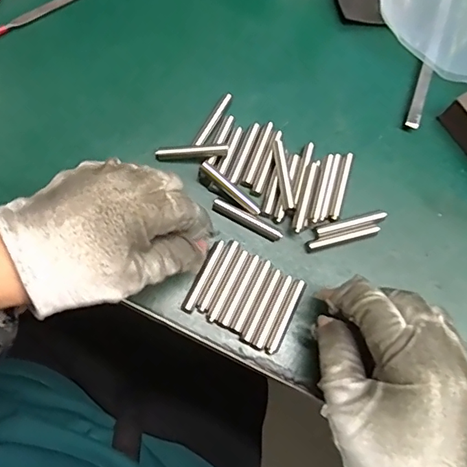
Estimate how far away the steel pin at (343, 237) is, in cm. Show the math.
Edge pixels: (306, 248), (380, 228)
Real size: about 4.9 cm
Apparent size = sqrt((380 - 306)^2 + (248 - 228)^2) = 77 px
Focal length: about 470 px
Depth = focal length * real size / apparent size = 470 * 4.9 / 77 = 29.9 cm
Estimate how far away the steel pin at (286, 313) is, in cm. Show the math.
Edge pixels: (302, 281), (269, 355)
Real size: about 4.9 cm
Apparent size = sqrt((302 - 269)^2 + (355 - 281)^2) = 81 px
Depth = focal length * real size / apparent size = 470 * 4.9 / 81 = 28.4 cm
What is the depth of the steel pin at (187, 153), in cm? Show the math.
Edge pixels: (154, 155), (228, 150)
Real size: about 4.9 cm
Apparent size = sqrt((228 - 154)^2 + (155 - 150)^2) = 74 px
Depth = focal length * real size / apparent size = 470 * 4.9 / 74 = 31.1 cm
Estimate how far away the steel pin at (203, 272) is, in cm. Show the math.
Edge pixels: (222, 240), (185, 311)
Real size: about 4.9 cm
Apparent size = sqrt((222 - 185)^2 + (311 - 240)^2) = 80 px
Depth = focal length * real size / apparent size = 470 * 4.9 / 80 = 28.8 cm
